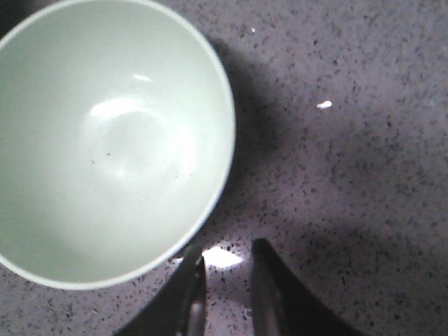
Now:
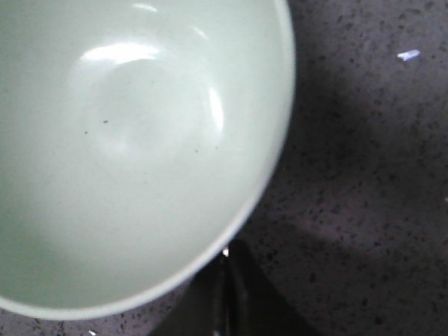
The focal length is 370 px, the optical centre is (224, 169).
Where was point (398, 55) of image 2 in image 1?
[317, 105]
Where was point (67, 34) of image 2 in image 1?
[82, 88]
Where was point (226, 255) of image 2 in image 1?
on the gripper
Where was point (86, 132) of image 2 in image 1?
[93, 162]
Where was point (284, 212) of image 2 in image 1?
[239, 217]
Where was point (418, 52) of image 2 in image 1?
[329, 104]
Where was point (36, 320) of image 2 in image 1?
[49, 303]
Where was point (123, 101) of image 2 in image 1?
[121, 136]
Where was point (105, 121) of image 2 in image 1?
[108, 154]
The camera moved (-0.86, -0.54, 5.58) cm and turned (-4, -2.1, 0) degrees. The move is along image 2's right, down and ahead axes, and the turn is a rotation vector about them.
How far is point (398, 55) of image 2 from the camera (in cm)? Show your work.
In image 1: (317, 105)
Lens distortion: small
Corrected for the turn = (317, 105) rotated by (4, 2.1, 0) degrees = (333, 77)
Shift in x = 333 - 398 = -65 px
Pixels from centre = 333 - 224 = 109 px
Depth = (focal length * move right - pixels from centre * move ahead) / shift = (370 * (-0.86) - 109 * 5.58) / (-65) = (-318.2 - 608.22) / (-65) = -926.42 / (-65) = 14.3 cm
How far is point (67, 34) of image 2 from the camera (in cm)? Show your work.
In image 1: (82, 88)
Lens distortion: small
Corrected for the turn = (82, 88) rotated by (4, 2.1, 0) degrees = (95, 62)
Shift in x = 95 - 67 = 28 px
Pixels from centre = 95 - 224 = -129 px
Depth = (focal length * move right - pixels from centre * move ahead) / shift = (370 * (-0.86) - (-129) * 5.58) / 28 = (-318.2 - (-719.82)) / 28 = 401.62 / 28 = 14.3 cm
